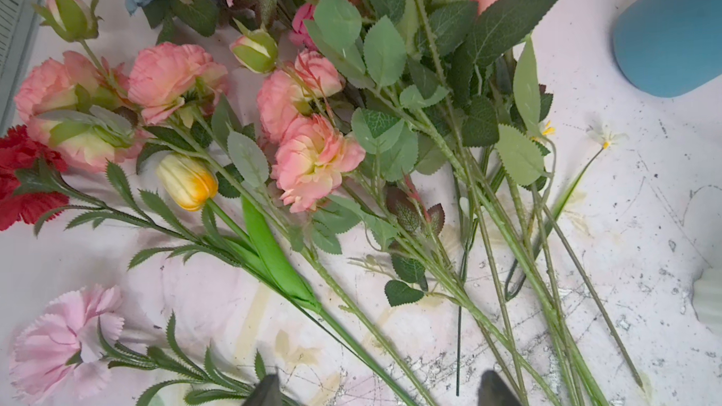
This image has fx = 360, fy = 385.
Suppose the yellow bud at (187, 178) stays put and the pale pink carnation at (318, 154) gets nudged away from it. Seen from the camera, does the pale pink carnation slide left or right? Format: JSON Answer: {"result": "right"}
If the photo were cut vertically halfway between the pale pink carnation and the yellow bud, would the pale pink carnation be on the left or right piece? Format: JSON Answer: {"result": "right"}
